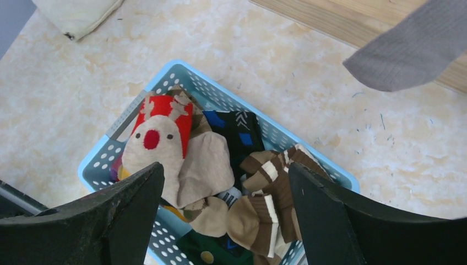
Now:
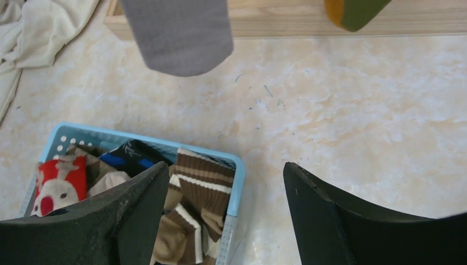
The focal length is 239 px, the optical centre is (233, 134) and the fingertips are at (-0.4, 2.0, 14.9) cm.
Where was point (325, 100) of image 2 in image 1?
[438, 157]
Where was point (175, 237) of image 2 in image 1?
[252, 221]
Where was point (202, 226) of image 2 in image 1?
[279, 223]
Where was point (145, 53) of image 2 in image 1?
[366, 52]
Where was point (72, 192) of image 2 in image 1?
[177, 136]
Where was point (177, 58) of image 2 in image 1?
[385, 68]
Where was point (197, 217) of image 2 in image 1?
[278, 213]
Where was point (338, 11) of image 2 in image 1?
out of view
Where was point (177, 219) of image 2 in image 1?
[258, 206]
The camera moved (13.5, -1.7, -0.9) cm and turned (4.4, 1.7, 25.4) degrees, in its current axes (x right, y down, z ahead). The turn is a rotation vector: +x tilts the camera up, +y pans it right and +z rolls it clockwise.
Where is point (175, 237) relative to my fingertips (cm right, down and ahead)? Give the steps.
In image 1: (252, 221)
Lens distortion: small
Without the rotation = (252, 221) rotated by (-4.4, -1.7, -25.4) degrees = (286, 226)
Disparity in x = 286 - 175 = 111 px
Pixels from centre = 286 - 233 = 53 px
Depth = (focal length × move right - pixels from centre × move ahead) / disparity = (239 × 13.5 - 53 × (-0.9)) / 111 = (3226.5 - (-47.7)) / 111 = 3274.2 / 111 = 29.5 cm
Right of the camera = (x - centre x) × depth / focal length = (175 - 233) × 29.5 / 239 = -7.2 cm
Down from the camera = (y - centre y) × depth / focal length = (237 - 134) × 29.5 / 239 = 12.7 cm
Offset = (right, down, depth) - fingertips = (-7.2, 12.7, 29.5) - (-0.4, 2.0, 14.9) = (-6.8, 10.7, 14.6) cm
Between the fingers? no
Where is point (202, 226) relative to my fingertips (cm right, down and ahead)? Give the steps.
In image 1: (279, 223)
Lens distortion: small
Without the rotation = (279, 223) rotated by (-4.4, -1.7, -25.4) degrees = (311, 215)
Disparity in x = 311 - 202 = 109 px
Pixels from centre = 311 - 233 = 78 px
Depth = (focal length × move right - pixels from centre × move ahead) / disparity = (239 × 13.5 - 78 × (-0.9)) / 109 = (3226.5 - (-70.2)) / 109 = 3296.7 / 109 = 30.2 cm
Right of the camera ≈ -4.0 cm
Down from the camera ≈ 11.8 cm
Offset = (right, down, depth) - fingertips = (-4.0, 11.8, 30.2) - (-0.4, 2.0, 14.9) = (-3.6, 9.8, 15.3) cm
Between the fingers? no
